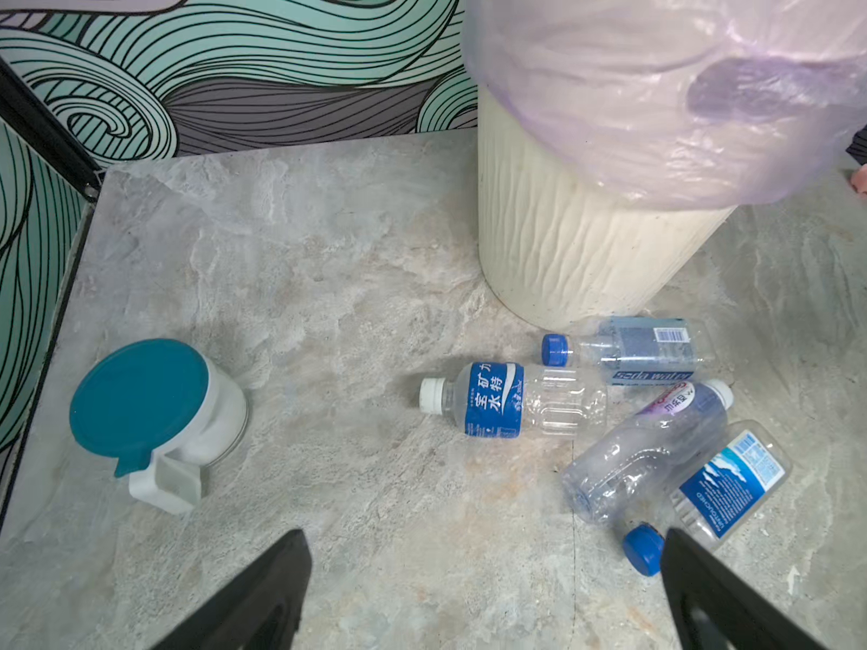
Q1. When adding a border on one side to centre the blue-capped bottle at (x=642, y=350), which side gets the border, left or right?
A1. Right.

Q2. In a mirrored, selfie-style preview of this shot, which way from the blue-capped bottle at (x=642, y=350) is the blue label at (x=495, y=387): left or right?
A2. Right.

